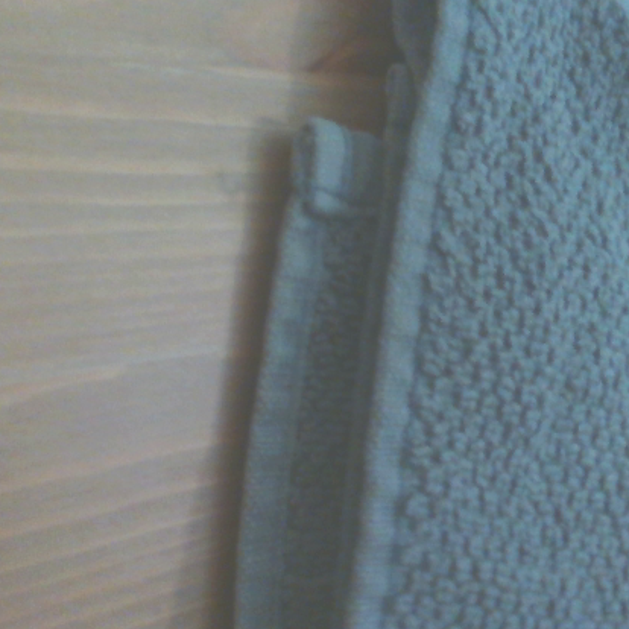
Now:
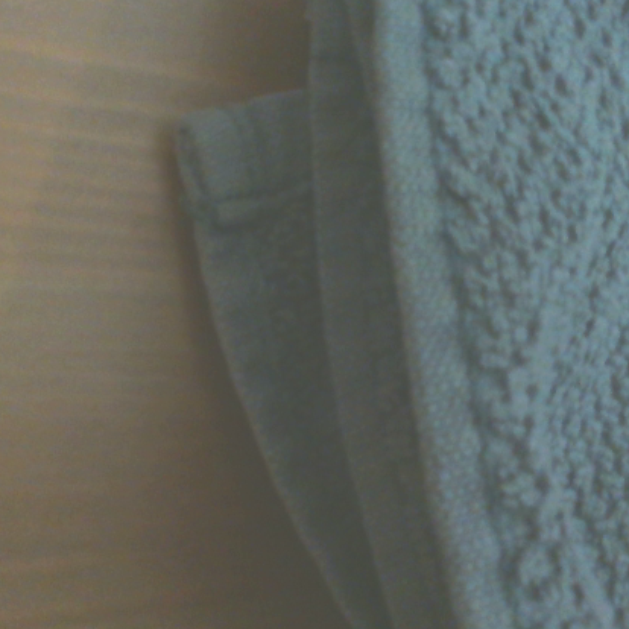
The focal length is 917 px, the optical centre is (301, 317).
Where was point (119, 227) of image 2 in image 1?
[167, 605]
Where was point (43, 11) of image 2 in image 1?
[74, 433]
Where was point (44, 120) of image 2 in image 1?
[91, 534]
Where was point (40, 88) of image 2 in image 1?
[82, 506]
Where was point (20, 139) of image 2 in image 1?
[73, 559]
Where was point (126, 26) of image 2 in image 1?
[146, 419]
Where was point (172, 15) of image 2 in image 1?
[182, 394]
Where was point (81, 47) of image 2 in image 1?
[111, 454]
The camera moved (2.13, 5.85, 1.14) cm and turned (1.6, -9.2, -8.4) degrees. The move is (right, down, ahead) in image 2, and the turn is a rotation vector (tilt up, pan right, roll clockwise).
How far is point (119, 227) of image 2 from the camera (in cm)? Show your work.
In image 1: (167, 605)
Lens distortion: small
Corrected for the turn = (167, 605) rotated by (-1.6, 9.2, 8.4) degrees = (272, 617)
Parallax in y = 617 - 227 = 390 px
Pixels from centre = 617 - 317 = 300 px
Depth = (focal length × move down - pixels from centre × move ahead) / parallax = (917 × 5.85 - 300 × 1.14) / 390 = (5364.45 - 342) / 390 = 5022.45 / 390 = 12.9 cm
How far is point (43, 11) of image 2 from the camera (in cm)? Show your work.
In image 1: (74, 433)
Lens distortion: small
Corrected for the turn = (74, 433) rotated by (-1.6, 9.2, 8.4) degrees = (209, 433)
Parallax in y = 433 - 11 = 422 px
Pixels from centre = 433 - 317 = 116 px
Depth = (focal length × move down - pixels from centre × move ahead) / parallax = (917 × 5.85 - 116 × 1.14) / 422 = (5364.45 - 132.24) / 422 = 5232.21 / 422 = 12.4 cm
